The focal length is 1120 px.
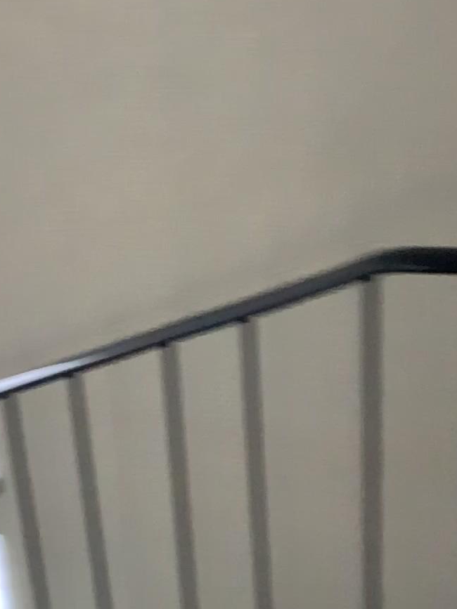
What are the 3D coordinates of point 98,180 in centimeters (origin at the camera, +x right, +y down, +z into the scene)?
(-23, -22, 195)

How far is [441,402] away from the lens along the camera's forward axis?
76.1 inches

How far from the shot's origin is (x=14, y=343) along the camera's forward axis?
7.28ft

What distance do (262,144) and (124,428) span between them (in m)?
0.70

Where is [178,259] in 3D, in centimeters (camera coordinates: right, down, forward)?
(-9, -8, 197)

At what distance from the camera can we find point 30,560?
2475 millimetres

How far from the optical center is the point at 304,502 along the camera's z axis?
215cm

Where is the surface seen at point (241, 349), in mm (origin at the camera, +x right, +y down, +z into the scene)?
(22, 75, 1938)

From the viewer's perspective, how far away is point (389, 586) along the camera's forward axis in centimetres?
217

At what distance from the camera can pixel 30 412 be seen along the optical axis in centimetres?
231

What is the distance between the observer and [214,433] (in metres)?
2.15

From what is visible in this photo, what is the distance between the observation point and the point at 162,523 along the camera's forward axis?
2.31 m

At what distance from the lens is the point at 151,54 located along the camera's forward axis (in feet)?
5.86
